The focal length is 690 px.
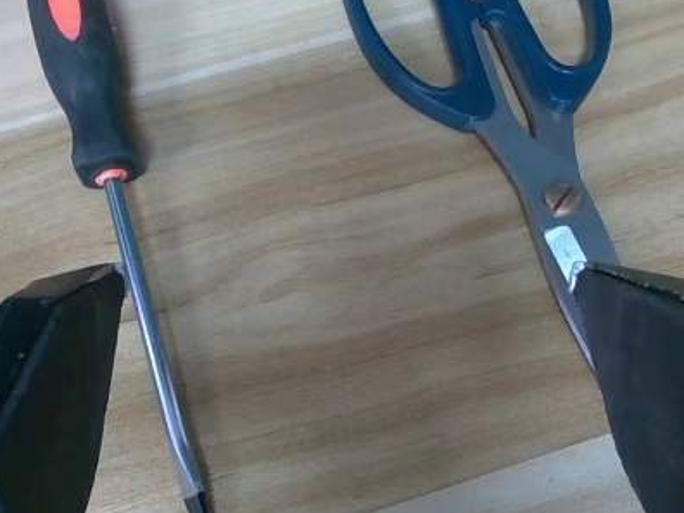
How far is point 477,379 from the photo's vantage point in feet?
0.56

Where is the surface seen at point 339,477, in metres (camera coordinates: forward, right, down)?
(0.162, -0.001, 0.052)

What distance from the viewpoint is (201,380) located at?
0.550ft

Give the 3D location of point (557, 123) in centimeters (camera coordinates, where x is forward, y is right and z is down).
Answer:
(19.0, 5.9, -3.7)

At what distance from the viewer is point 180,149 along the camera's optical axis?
18.9 centimetres

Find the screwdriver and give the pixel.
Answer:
(99, 173)

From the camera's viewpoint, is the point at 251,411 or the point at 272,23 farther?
the point at 272,23

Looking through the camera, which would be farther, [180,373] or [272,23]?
[272,23]

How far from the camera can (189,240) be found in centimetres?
17.9

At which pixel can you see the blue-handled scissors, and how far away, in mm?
(512,71), 199 mm

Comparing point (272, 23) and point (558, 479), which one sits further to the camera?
point (272, 23)

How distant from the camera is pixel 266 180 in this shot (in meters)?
0.19

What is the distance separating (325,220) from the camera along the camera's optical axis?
0.18 metres

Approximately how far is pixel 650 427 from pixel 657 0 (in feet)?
0.56

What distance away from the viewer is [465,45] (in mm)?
198

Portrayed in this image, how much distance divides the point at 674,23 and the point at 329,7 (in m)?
0.10

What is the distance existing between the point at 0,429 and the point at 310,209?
0.13m

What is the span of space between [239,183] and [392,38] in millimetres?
67

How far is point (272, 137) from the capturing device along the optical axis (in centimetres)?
19.2
